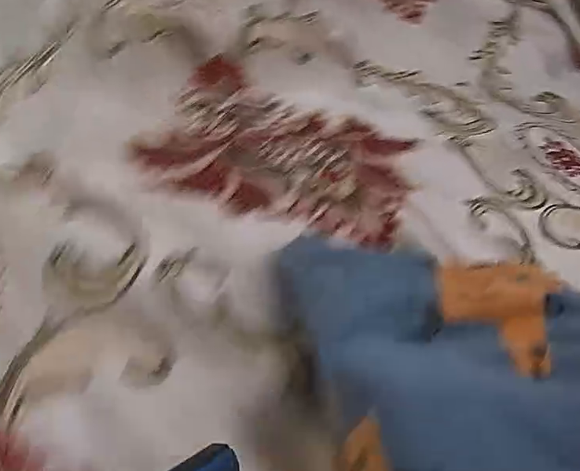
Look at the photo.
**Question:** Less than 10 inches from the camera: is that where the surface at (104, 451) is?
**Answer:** Yes

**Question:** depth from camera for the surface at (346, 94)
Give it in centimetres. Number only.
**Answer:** 40.7

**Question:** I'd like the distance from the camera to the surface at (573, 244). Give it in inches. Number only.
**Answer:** 11.8

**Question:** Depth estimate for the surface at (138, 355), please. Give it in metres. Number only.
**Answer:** 0.197

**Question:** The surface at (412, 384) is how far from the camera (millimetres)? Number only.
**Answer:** 157

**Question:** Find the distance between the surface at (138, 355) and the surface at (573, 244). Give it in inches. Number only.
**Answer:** 9.4

